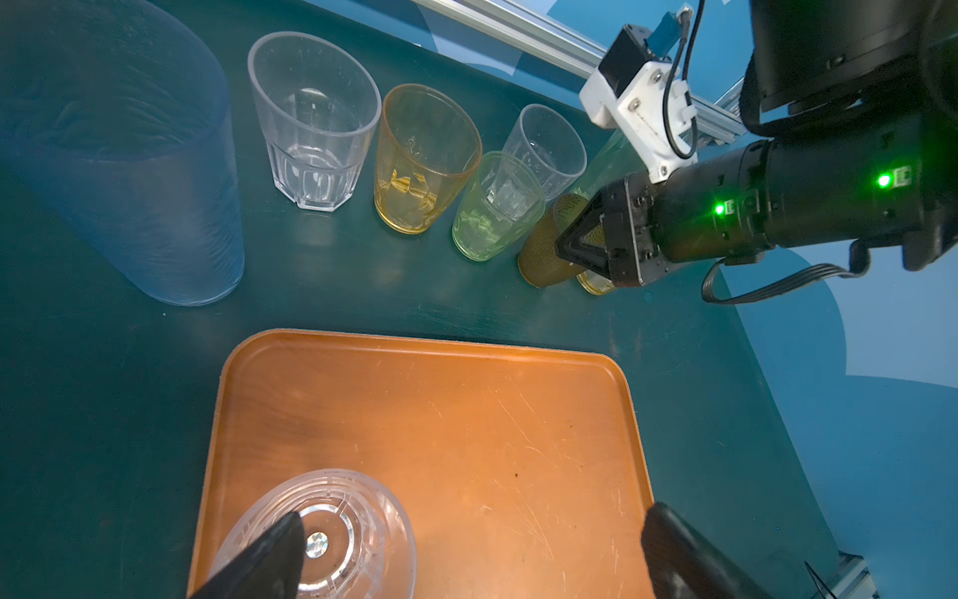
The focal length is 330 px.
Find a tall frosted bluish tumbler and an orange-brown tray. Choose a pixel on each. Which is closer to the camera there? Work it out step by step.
Tall frosted bluish tumbler: at (115, 57), depth ≈ 15.2 cm
Orange-brown tray: at (497, 433), depth ≈ 29.8 cm
Comparison: 15.2 < 29.8
Closer to the camera: tall frosted bluish tumbler
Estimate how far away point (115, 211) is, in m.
0.137
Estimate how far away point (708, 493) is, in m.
0.402
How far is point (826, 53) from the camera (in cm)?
13.0
